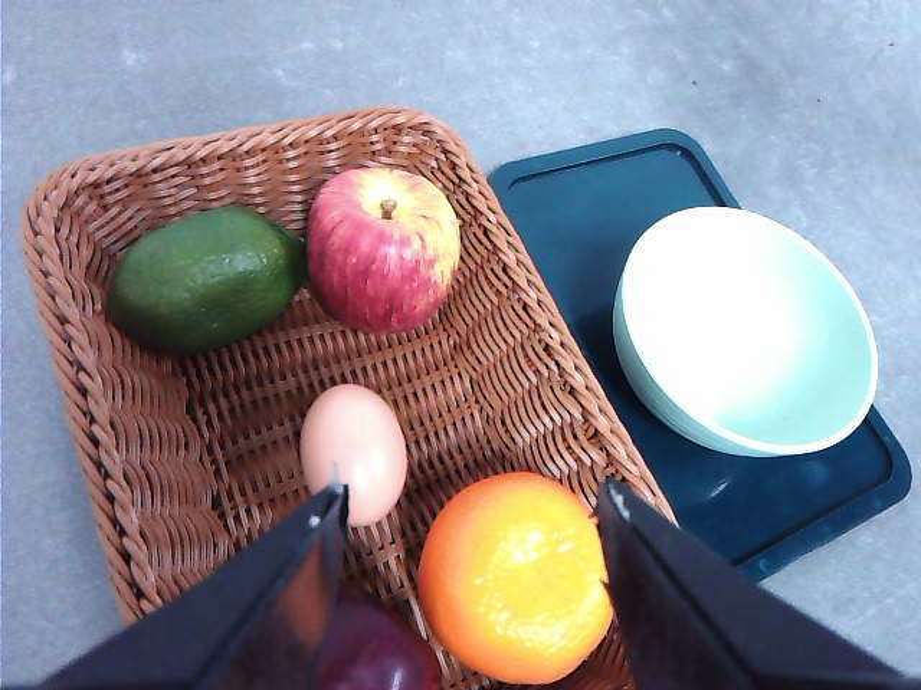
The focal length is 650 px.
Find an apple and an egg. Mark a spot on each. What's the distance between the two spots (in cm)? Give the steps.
Apple: at (382, 229), depth ≈ 27.7 cm
Egg: at (353, 444), depth ≈ 26.6 cm
Difference in the image plane ≈ 9.0 cm
Depth difference = 27.7 − 26.6 = 1.1 cm
Total distance = √(difference in the image plane² + depth difference²) = √(9.0² + 1.1²) = 9.1 cm
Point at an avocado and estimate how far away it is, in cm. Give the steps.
Location: (209, 276)
Opposite edges: (181, 219), (230, 341)
Span in pixels = √((230 − 181)² + (341 − 219)²) = 131 px
Real span ≈ 5.5 cm
Depth = focal length × real span / span in pixels = 650 × 5.5 / 131 = 27.3 cm
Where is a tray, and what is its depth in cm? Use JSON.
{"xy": [580, 204], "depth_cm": 41.5}
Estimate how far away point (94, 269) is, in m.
0.278
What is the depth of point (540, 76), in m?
0.463
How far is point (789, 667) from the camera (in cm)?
7.1
